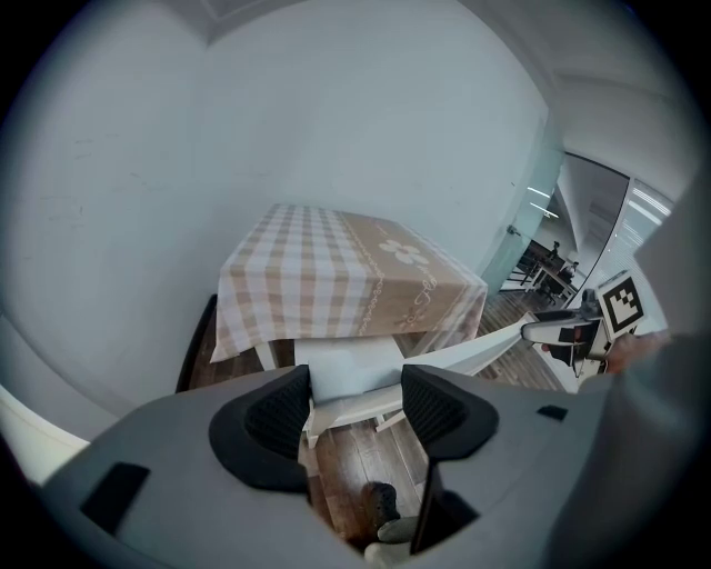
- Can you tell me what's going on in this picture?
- A wide-angle view past a gripper's two black fingers shows a table draped in a checked cloth with a white chair in front of it, while a second device with a marker on it is held at the right.
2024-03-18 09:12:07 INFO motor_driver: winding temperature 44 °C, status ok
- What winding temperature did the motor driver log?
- The motor driver logged a winding temperature of 44 °C.
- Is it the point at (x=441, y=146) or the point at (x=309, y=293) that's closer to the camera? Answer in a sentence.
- I'd say the point at (x=309, y=293).
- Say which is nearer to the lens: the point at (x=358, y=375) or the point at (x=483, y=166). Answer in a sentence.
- That's the point at (x=358, y=375).
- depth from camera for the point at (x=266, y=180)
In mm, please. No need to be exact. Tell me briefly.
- 693 mm.
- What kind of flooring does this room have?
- Brown wood-look planks
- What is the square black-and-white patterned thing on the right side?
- A printed fiducial marker
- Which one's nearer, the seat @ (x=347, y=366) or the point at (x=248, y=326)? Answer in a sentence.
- The seat @ (x=347, y=366) is nearer the lens.
